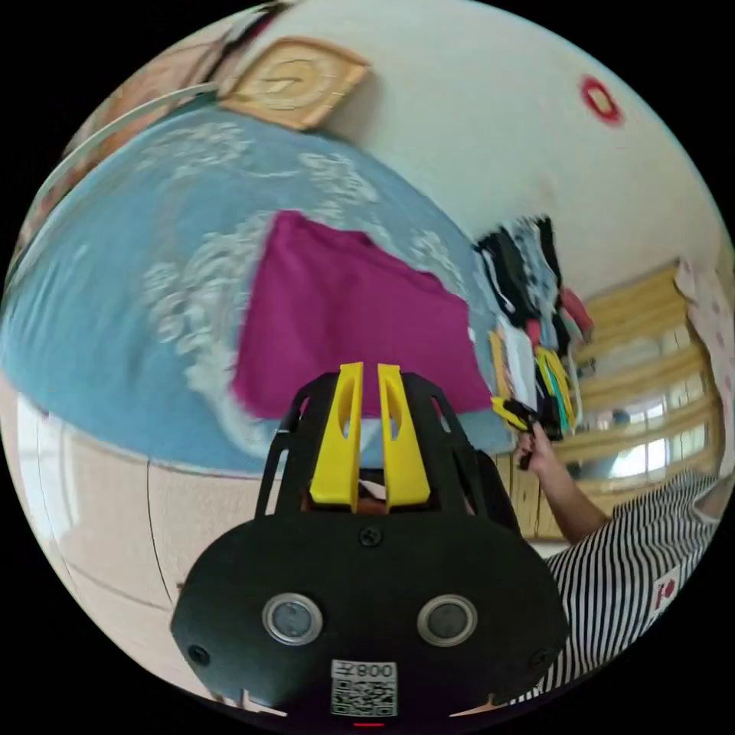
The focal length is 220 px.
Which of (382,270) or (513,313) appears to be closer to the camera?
(382,270)

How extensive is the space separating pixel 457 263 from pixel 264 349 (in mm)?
1093

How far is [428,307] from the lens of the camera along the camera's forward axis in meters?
0.695

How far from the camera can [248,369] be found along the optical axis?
1.063 feet

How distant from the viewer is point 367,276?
548 millimetres

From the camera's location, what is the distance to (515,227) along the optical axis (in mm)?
1029

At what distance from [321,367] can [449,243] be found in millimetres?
1113

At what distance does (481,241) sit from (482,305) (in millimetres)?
649

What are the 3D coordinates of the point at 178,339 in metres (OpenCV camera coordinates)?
(-0.311, -0.055, 0.264)

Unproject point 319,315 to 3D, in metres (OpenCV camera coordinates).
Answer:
(-0.102, -0.117, 0.420)

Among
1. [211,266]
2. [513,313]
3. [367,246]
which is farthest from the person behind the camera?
[513,313]

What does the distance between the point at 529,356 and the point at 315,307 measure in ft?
4.246

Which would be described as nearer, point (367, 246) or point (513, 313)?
point (367, 246)

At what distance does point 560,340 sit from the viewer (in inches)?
57.95

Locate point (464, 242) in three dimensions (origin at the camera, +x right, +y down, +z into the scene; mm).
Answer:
(649, -896, 1227)

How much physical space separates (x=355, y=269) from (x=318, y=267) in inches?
4.62

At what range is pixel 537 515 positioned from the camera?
5.207 feet

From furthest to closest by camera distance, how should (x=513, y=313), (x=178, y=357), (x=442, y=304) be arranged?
(x=513, y=313) → (x=442, y=304) → (x=178, y=357)

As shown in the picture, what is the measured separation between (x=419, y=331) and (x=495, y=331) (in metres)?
0.729

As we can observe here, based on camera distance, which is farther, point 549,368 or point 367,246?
point 549,368

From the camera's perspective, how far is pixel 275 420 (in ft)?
1.082

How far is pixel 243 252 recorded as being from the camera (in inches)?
14.29

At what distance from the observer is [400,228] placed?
29.97 inches
